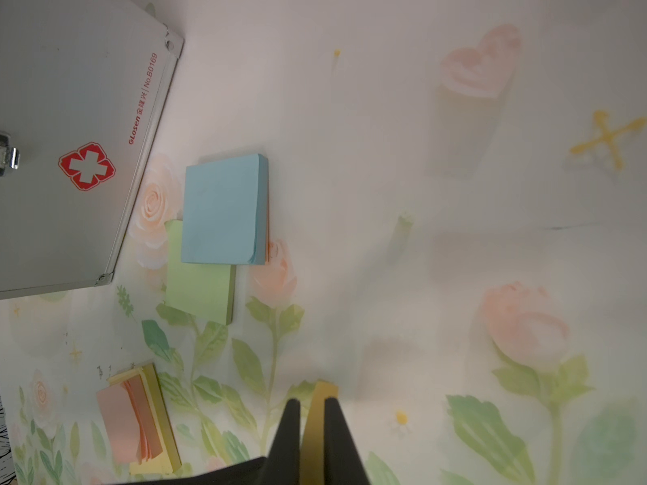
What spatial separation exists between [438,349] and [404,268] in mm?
50

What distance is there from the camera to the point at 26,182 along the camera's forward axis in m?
0.197

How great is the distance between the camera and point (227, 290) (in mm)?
228

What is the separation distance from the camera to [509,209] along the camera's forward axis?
0.504 feet

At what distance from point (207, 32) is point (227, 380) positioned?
285 millimetres

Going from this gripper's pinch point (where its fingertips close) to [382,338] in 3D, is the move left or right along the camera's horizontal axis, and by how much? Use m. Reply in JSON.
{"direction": "right", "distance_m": 0.043}

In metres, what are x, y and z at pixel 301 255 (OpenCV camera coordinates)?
(-0.018, 0.010, 0.205)

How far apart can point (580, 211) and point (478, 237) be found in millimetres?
45

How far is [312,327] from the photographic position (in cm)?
20.3

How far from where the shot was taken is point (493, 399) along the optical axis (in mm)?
158

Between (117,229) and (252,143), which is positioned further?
(117,229)

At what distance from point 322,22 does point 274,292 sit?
186 mm

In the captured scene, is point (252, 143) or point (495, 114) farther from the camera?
point (252, 143)

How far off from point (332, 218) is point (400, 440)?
0.482 ft

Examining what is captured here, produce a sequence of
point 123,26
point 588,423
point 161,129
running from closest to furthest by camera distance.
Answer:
point 588,423 < point 123,26 < point 161,129

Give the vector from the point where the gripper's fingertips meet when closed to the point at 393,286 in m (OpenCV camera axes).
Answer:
(0.049, -0.027, 0.085)

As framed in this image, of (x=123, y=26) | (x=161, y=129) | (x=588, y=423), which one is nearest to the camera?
(x=588, y=423)

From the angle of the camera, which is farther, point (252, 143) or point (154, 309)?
point (154, 309)

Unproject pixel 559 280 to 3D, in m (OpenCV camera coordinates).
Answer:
(0.122, 0.019, 0.146)

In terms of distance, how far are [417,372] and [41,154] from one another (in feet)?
1.006

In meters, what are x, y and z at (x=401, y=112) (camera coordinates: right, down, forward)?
(0.048, -0.075, 0.175)

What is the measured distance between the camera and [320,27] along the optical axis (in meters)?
0.195

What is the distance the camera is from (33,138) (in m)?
0.188

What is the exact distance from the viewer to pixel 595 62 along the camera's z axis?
0.140 meters

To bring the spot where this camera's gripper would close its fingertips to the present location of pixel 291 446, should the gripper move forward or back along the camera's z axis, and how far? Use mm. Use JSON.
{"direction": "back", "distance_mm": 24}

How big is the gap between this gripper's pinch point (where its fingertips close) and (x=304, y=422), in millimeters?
140

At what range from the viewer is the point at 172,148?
0.842ft
